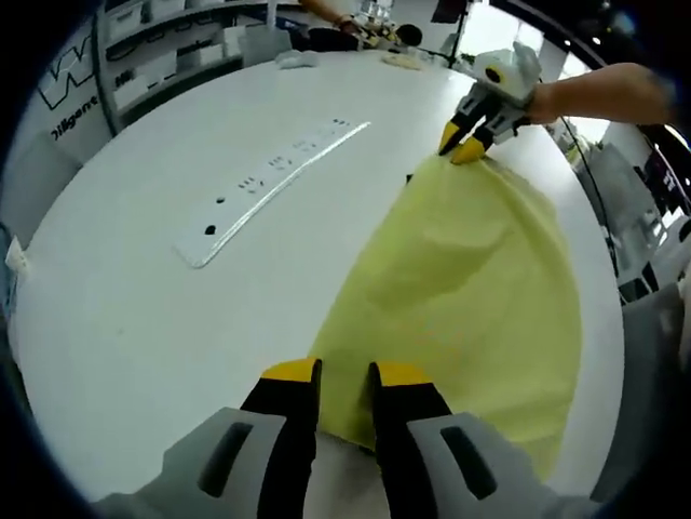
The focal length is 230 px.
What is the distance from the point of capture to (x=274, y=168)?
0.213 m

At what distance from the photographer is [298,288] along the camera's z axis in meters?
0.148

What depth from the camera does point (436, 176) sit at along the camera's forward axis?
224 mm

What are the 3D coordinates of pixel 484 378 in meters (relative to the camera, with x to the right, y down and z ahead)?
(0.089, 0.080, 0.118)

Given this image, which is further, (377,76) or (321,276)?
(377,76)

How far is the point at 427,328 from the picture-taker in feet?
0.448

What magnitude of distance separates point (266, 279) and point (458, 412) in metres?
0.152

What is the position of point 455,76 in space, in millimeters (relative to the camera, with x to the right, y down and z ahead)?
(591, -1027, 880)

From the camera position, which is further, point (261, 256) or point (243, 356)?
point (261, 256)

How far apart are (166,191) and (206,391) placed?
0.209 meters

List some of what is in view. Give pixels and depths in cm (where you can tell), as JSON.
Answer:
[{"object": "yellow garment", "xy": [464, 292], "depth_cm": 15.3}, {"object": "white table", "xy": [140, 292]}]

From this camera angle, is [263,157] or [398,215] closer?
[398,215]

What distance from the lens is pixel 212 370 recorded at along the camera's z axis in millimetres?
111

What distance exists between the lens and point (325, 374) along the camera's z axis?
0.389 feet

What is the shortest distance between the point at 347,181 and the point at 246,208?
0.316 ft

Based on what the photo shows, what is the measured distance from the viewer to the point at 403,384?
8.2 centimetres

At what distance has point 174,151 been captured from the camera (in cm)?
22.8

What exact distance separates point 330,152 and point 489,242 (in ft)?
0.618
